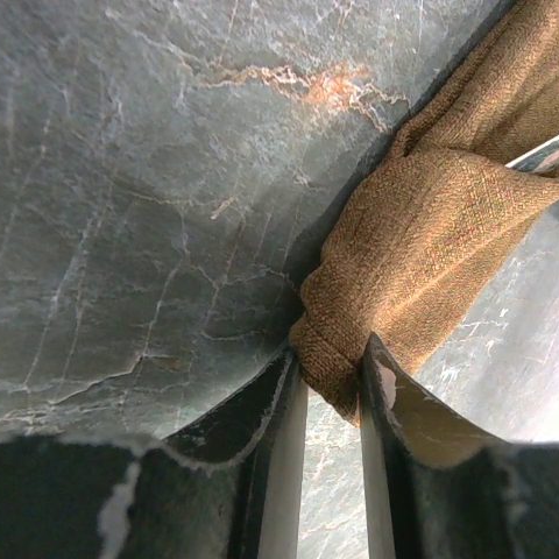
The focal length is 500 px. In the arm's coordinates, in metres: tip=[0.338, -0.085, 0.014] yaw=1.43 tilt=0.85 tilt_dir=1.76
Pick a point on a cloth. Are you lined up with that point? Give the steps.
Cloth: pixel (441, 223)
Where the gripper would land if lowered straight down: (309, 330)
Gap right in the image ≈ 0.025 m
Gap up in the image ≈ 0.036 m
Image right, in the arm's axes = (cos(yaw), sin(yaw)) = (cos(1.43), sin(1.43)) = (0.140, 0.990)
Image up, in the arm's axes = (-sin(yaw), cos(yaw)) = (-0.990, 0.140)
Move = gap right × image right + gap up × image up = 0.025 × (0.140, 0.990) + 0.036 × (-0.990, 0.140) = (-0.032, 0.030) m
New position = tip + move = (0.338, -0.085) + (-0.032, 0.030) = (0.306, -0.055) m
Distance to move = √((-0.032)² + 0.030²) = 0.044 m
Lined up (within 0.02 m)? 0.044 ≥ 0.02, so no
